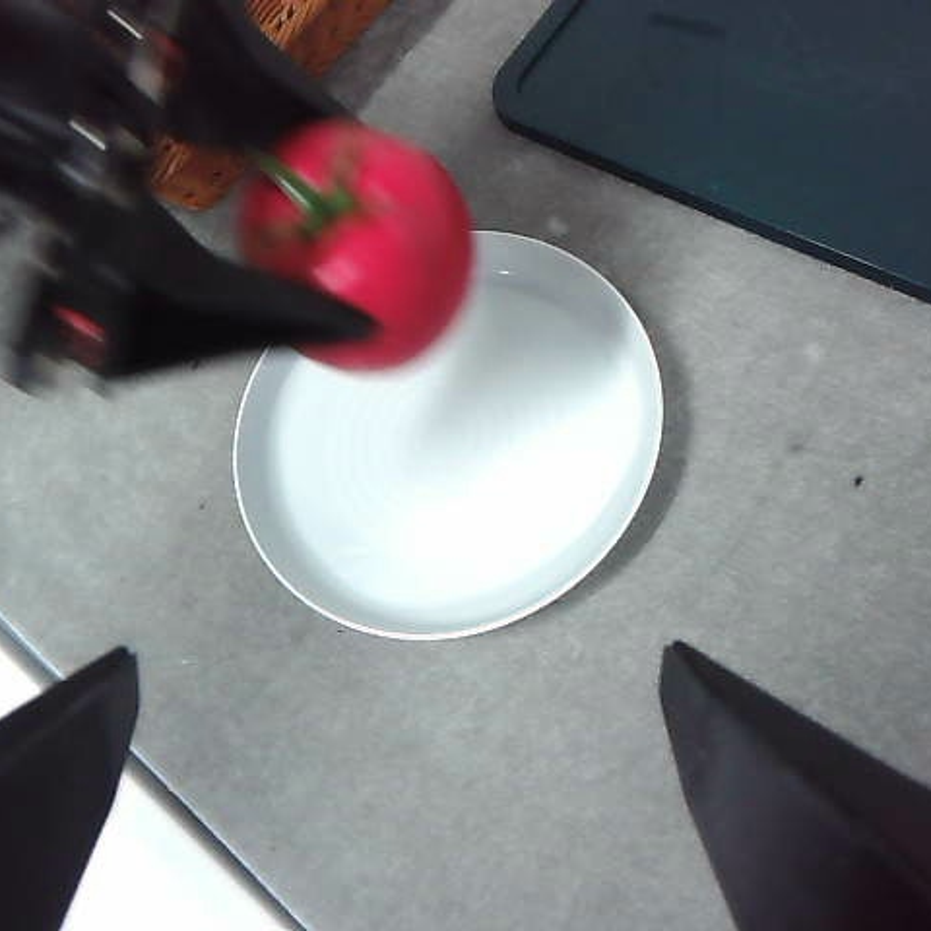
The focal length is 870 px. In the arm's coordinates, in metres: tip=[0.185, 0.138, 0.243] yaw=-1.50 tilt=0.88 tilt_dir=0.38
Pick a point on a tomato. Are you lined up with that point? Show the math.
Tomato: at (352, 212)
Going straight down, the gripper lands at: (609, 806)
Error right in the picture ~ -0.034 m
Error up in the picture ~ 0.138 m
Picture right, in the arm's axes = (cos(yaw), sin(yaw)) = (cos(-1.50), sin(-1.50)) = (0.071, -0.997)
Picture up, in the arm's axes = (-sin(yaw), cos(yaw)) = (0.997, 0.071)
Move = error right * picture right + error up * picture up = -0.034 * (0.071, -0.997) + 0.138 * (0.997, 0.071) = (0.135, 0.044) m
Target = tip + move = (0.185, 0.138) + (0.135, 0.044) = (0.320, 0.182) m
Length of the move = sqrt(0.135**2 + 0.044**2) = 0.142 m
Lined up (within 0.02 m)? 0.142 >= 0.02, so no
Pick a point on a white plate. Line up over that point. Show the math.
White plate: at (429, 499)
Going straight down, the gripper lands at: (609, 806)
Error right in the picture ~ -0.062 m
Error up in the picture ~ 0.122 m
Picture right, in the arm's axes = (cos(yaw), sin(yaw)) = (cos(-1.50), sin(-1.50)) = (0.071, -0.997)
Picture up, in the arm's axes = (-sin(yaw), cos(yaw)) = (0.997, 0.071)
Move = error right * picture right + error up * picture up = -0.062 * (0.071, -0.997) + 0.122 * (0.997, 0.071) = (0.117, 0.070) m
Target = tip + move = (0.185, 0.138) + (0.117, 0.070) = (0.302, 0.208) m
Length of the move = sqrt(0.117**2 + 0.070**2) = 0.136 m
Lined up to begin with (within 0.02 m)? 0.136 >= 0.02, so no
